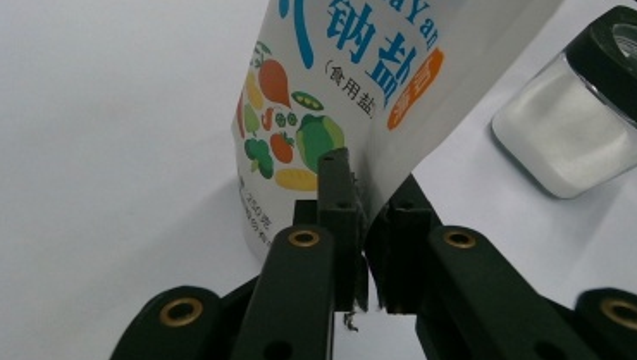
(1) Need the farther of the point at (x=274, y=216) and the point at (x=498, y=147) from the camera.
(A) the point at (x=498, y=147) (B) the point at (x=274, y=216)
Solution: (A) the point at (x=498, y=147)
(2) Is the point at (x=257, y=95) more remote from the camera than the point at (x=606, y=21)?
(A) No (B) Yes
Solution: (A) No
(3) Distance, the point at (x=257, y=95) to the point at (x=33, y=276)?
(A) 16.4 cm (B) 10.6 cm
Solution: (B) 10.6 cm
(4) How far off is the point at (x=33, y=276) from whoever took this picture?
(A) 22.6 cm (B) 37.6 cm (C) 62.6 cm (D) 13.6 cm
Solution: (D) 13.6 cm
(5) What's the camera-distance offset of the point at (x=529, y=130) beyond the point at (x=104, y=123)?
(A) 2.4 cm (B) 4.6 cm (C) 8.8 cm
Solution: (B) 4.6 cm
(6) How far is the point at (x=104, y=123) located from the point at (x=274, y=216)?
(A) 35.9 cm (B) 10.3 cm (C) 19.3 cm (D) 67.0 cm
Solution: (B) 10.3 cm
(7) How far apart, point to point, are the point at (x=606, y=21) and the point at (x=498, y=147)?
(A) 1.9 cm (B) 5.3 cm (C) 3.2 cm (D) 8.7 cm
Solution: (D) 8.7 cm
